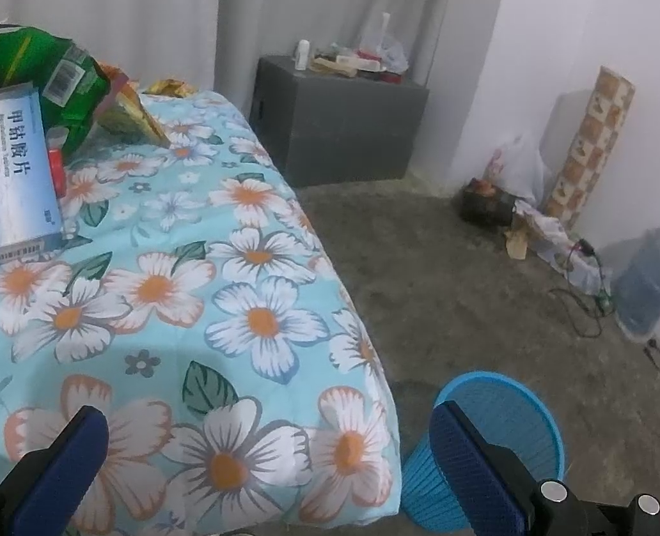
the point at (539, 344) distance to camera: 1042 mm
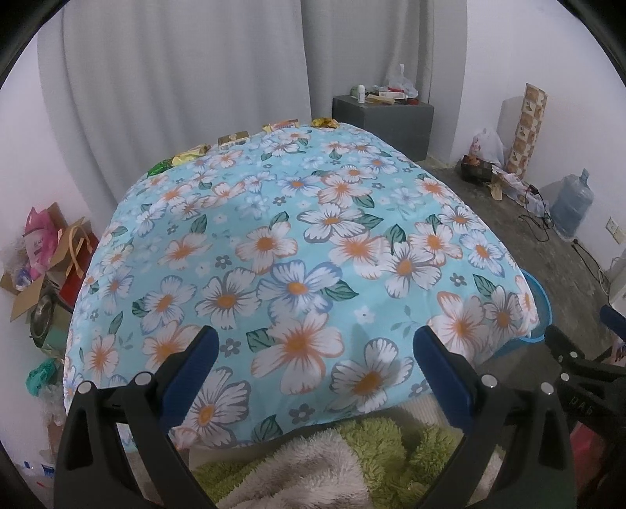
the point at (299, 139) distance to camera: 450 mm
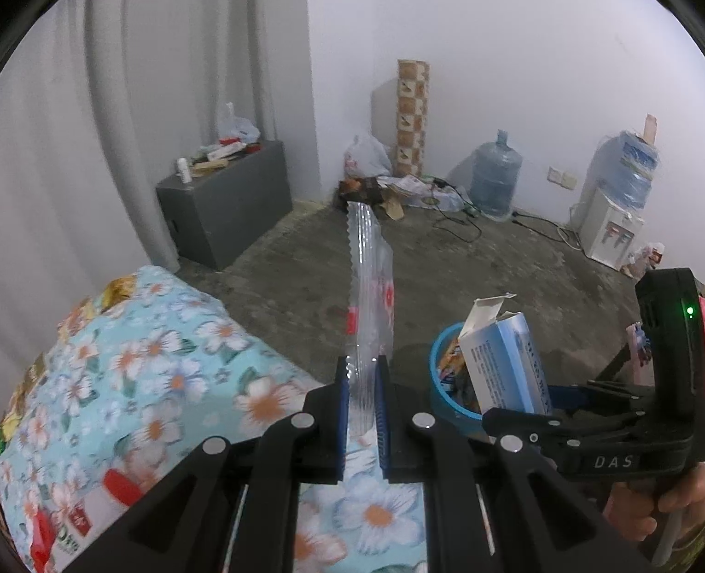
the point at (518, 178) distance to camera: 1366 mm
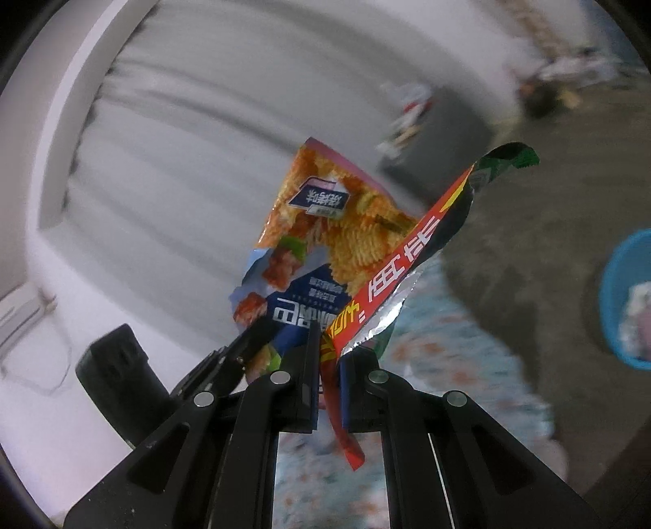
the point at (311, 351) distance to camera: 91 mm
